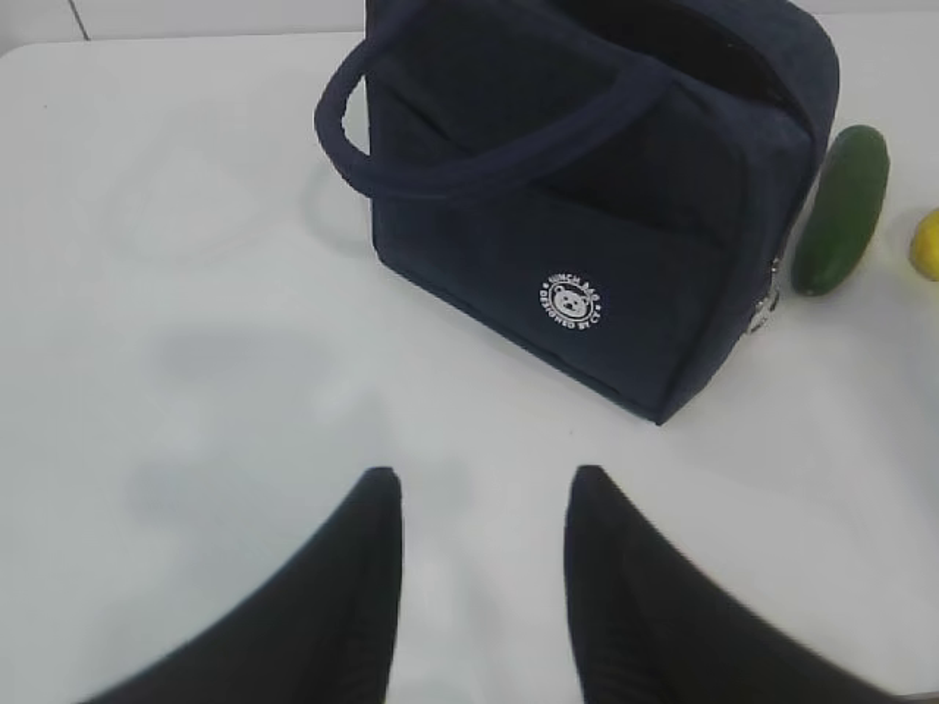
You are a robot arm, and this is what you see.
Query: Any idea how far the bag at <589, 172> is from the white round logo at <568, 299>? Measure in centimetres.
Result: 7.5 centimetres.
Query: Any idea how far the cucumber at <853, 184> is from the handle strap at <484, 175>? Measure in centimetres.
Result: 29.6 centimetres.
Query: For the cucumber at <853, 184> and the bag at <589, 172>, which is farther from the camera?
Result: The cucumber.
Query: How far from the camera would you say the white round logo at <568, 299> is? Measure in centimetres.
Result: 36.0 centimetres.
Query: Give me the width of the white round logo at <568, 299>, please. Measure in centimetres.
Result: 3.2 centimetres.
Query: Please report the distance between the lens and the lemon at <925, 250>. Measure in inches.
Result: 17.5 inches.
